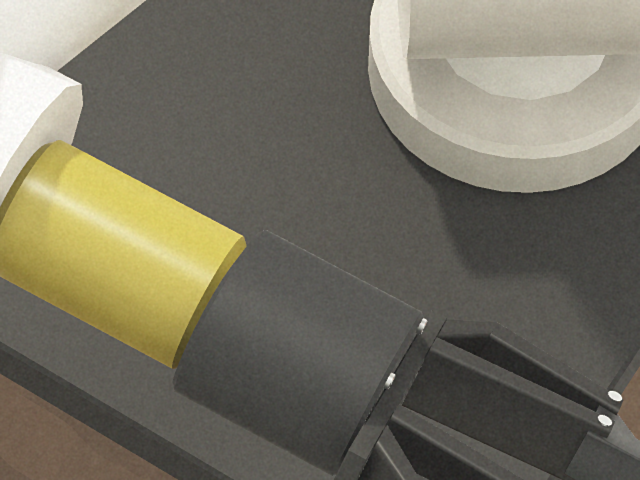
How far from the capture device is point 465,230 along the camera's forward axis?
1071 mm

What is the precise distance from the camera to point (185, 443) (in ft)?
3.331

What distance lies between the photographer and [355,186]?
1082mm

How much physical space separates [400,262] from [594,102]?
11.0 centimetres

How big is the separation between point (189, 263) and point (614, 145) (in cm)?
40.1

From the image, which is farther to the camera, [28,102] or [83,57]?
[83,57]

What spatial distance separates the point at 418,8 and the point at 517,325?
0.149 meters

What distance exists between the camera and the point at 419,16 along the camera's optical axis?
3.262 feet

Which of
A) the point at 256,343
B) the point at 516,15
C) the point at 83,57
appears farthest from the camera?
the point at 83,57

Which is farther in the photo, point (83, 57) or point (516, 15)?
point (83, 57)

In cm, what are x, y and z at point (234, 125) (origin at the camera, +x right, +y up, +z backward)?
(-3.8, 5.1, -109.9)

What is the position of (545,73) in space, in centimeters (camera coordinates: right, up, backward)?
(9.7, 7.2, -105.0)

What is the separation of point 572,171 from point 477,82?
5.7cm

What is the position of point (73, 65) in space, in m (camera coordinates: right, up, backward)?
(-0.112, 0.080, -1.115)

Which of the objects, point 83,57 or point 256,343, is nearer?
point 256,343

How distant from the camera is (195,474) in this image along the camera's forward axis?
1021 mm

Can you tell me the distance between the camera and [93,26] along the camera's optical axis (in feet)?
2.417

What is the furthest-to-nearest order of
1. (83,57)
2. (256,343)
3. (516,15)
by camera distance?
1. (83,57)
2. (516,15)
3. (256,343)

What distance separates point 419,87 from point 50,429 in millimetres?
1058

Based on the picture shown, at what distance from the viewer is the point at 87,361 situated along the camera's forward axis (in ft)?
3.396

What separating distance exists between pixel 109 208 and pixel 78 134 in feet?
1.282

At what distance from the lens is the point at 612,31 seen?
1.004m

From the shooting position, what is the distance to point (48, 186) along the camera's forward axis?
70.9 centimetres
